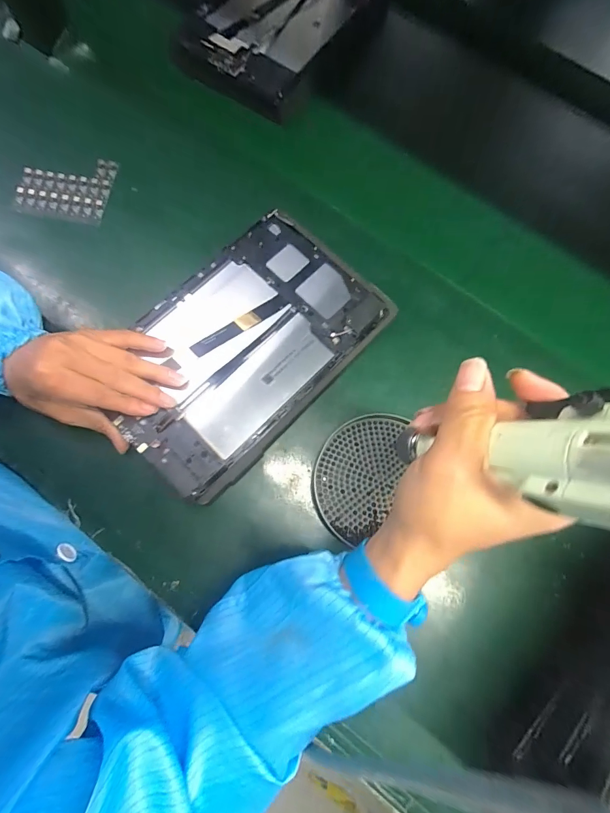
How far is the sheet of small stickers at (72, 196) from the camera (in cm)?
38.6
